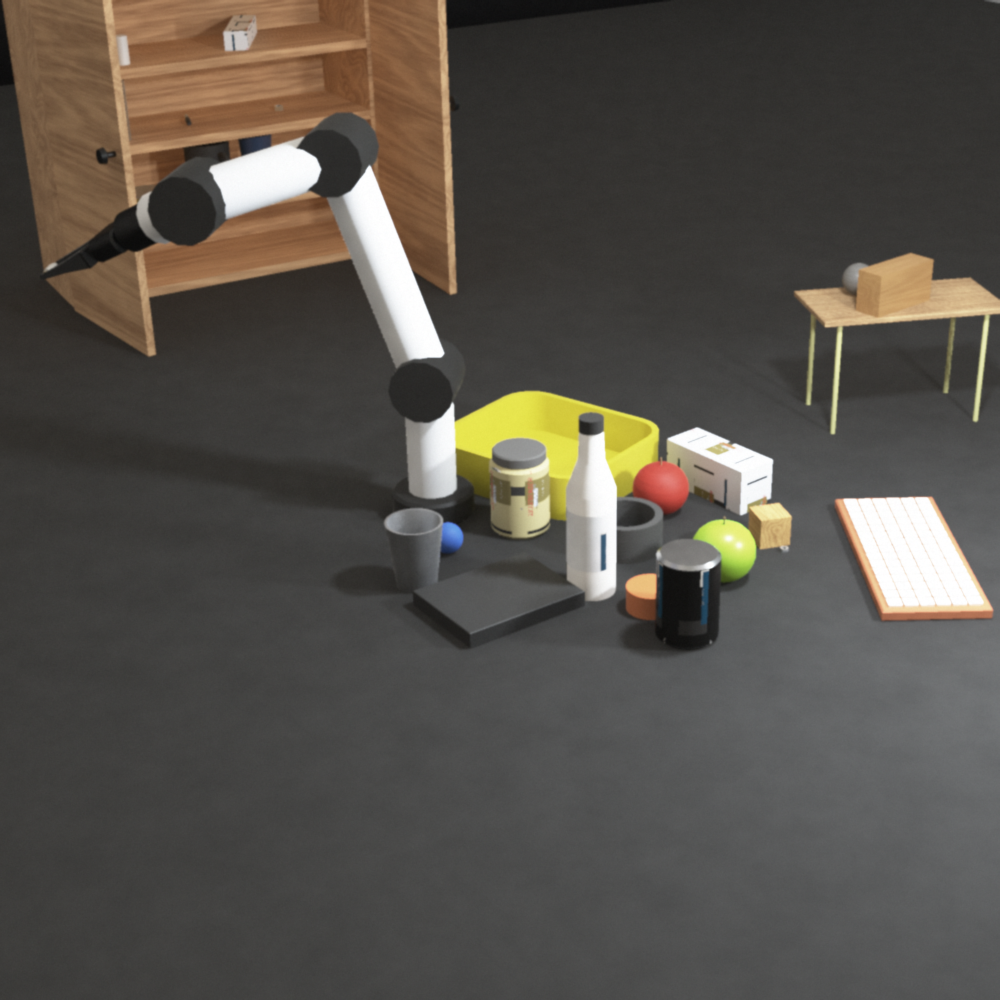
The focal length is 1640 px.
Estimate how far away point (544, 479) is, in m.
2.117
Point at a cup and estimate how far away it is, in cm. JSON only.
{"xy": [414, 547], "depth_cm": 198.3}
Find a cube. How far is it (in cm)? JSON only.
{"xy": [769, 525], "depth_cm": 209.0}
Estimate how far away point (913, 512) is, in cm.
214.7
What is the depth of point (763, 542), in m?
2.099
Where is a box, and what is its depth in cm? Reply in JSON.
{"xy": [498, 599], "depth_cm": 196.1}
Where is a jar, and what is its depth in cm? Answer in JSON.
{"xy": [519, 488], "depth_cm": 210.3}
